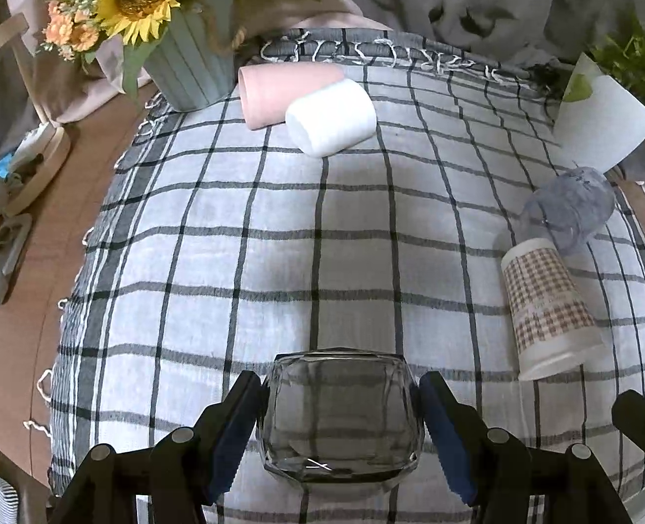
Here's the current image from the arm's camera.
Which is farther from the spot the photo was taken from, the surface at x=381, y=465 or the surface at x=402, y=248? The surface at x=402, y=248 lies farther out.
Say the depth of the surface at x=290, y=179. Looks like 27.2 cm.
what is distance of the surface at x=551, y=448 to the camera I'd say 15.3 cm.
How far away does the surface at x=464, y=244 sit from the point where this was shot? Roughly 23.8 cm.
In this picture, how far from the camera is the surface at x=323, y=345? Close to 20.2 cm.
